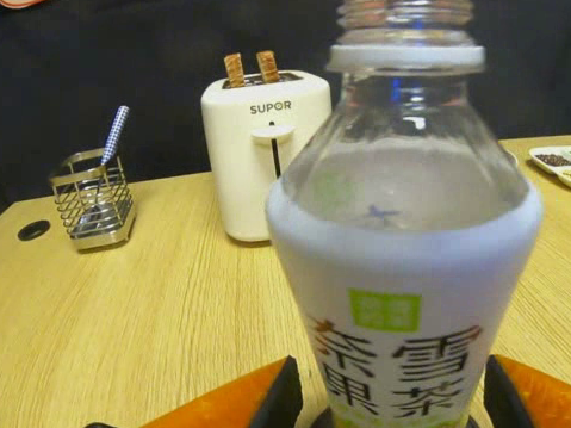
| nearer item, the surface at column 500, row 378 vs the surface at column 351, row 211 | the surface at column 351, row 211 |
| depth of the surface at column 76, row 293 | 13 inches |
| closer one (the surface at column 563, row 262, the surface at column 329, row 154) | the surface at column 329, row 154 |
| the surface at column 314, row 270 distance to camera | 3 inches |
